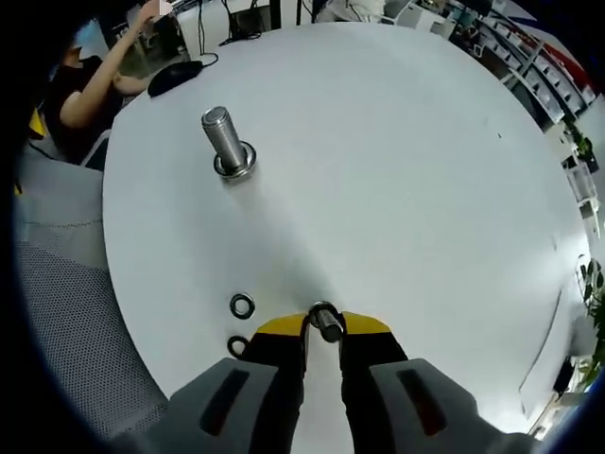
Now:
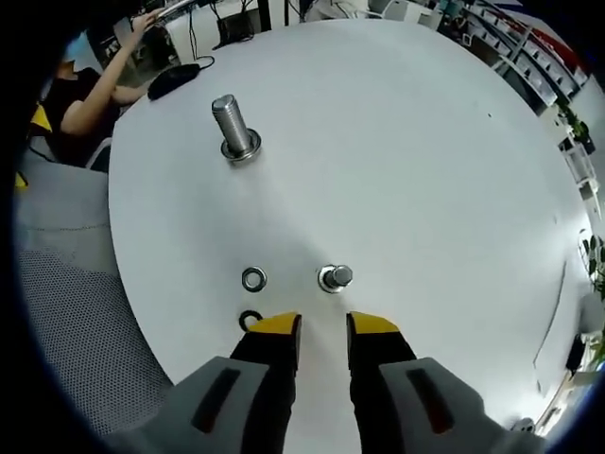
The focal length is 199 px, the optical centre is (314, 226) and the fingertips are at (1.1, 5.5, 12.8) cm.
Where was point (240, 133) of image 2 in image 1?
[233, 149]
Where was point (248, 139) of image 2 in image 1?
[242, 154]
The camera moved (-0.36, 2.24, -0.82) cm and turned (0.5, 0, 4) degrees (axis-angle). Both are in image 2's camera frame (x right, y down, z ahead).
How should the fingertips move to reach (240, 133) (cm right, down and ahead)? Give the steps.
In image 1: (233, 149)
Lens distortion: too large to triangulate
Depth by eye ≈ 13.6 cm
Right of the camera ≈ -5.8 cm
Down from the camera ≈ -7.3 cm
Offset = (right, down, depth) - fingertips = (-5.8, -7.3, 13.6) - (1.1, 5.5, 12.8) = (-6.9, -12.8, 0.8) cm
Between the fingers? no
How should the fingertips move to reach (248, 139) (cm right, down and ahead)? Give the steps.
In image 1: (242, 154)
Lens distortion: too large to triangulate
Depth by eye ≈ 14.8 cm
Right of the camera ≈ -5.5 cm
Down from the camera ≈ -7.3 cm
Offset = (right, down, depth) - fingertips = (-5.5, -7.3, 14.8) - (1.1, 5.5, 12.8) = (-6.6, -12.8, 2.0) cm
Between the fingers? no
